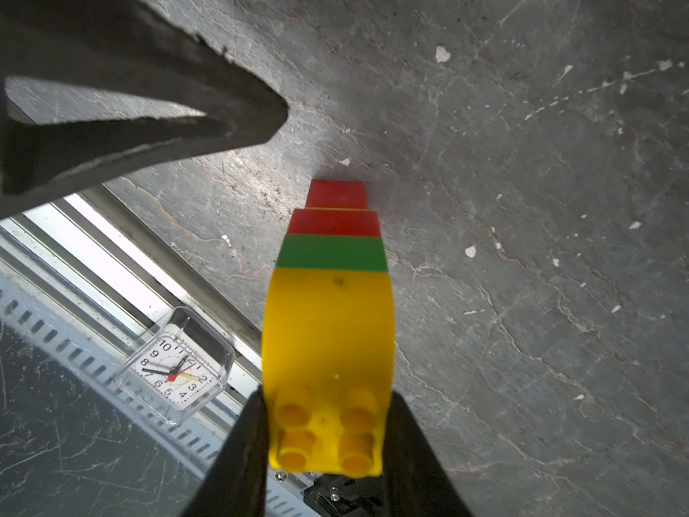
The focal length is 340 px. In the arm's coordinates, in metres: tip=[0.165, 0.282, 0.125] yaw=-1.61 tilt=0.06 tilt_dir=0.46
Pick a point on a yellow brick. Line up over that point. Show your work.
Yellow brick: at (330, 329)
Going straight down, the gripper lands at: (331, 409)
Gap right in the picture ≈ -0.001 m
Gap up in the picture ≈ 0.023 m
Picture right, in the arm's axes = (cos(yaw), sin(yaw)) = (cos(-1.61), sin(-1.61)) = (-0.039, -0.999)
Picture up, in the arm's axes = (-sin(yaw), cos(yaw)) = (0.999, -0.039)
Move = gap right × picture right + gap up × picture up = -0.001 × (-0.039, -0.999) + 0.023 × (0.999, -0.039) = (0.023, 0.000) m
New position = tip + move = (0.165, 0.282) + (0.023, 0.000) = (0.188, 0.282) m
Distance to move = √(0.023² + 0.000²) = 0.023 m
Already lined up (within 0.02 m)? 0.023 ≥ 0.02, so no
